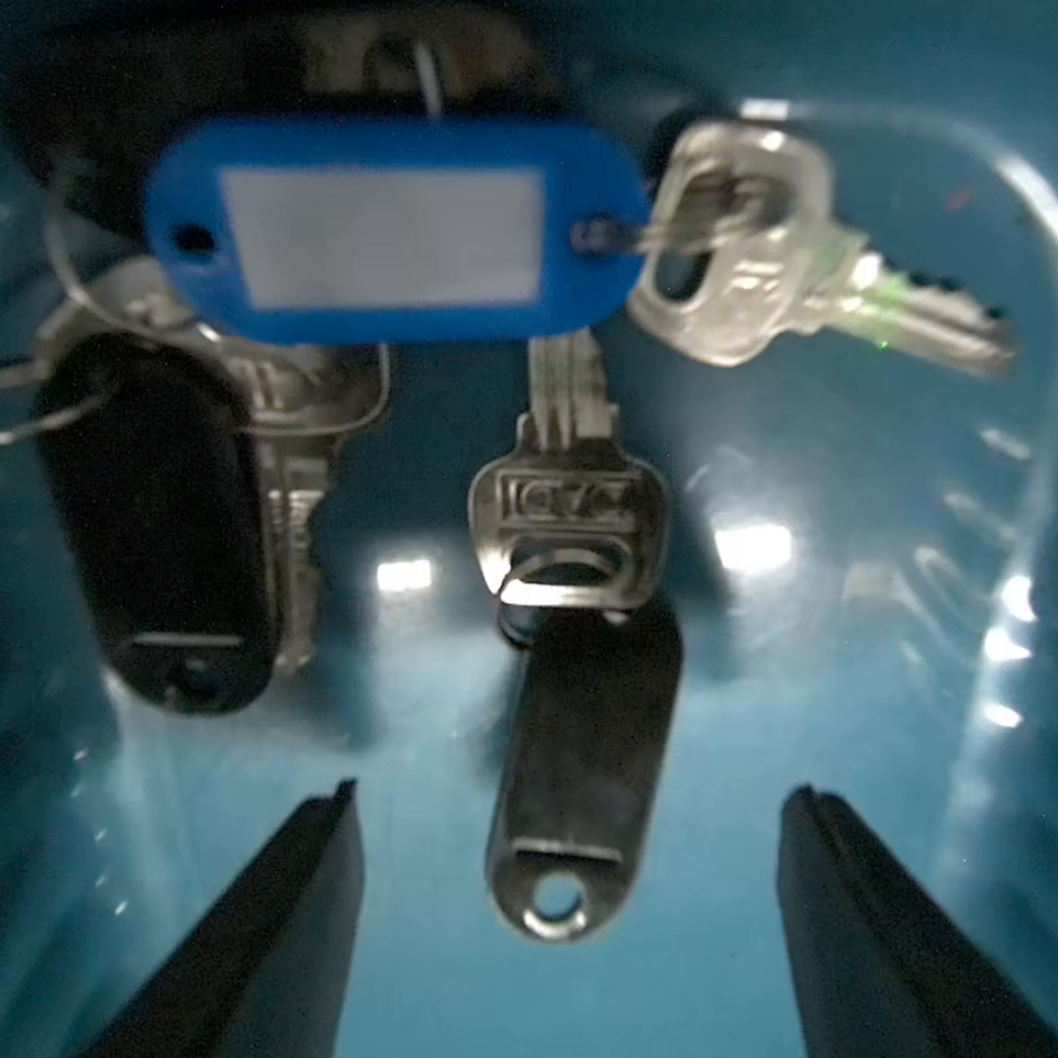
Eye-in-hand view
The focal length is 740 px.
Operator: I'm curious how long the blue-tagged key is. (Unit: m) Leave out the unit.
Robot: 0.039
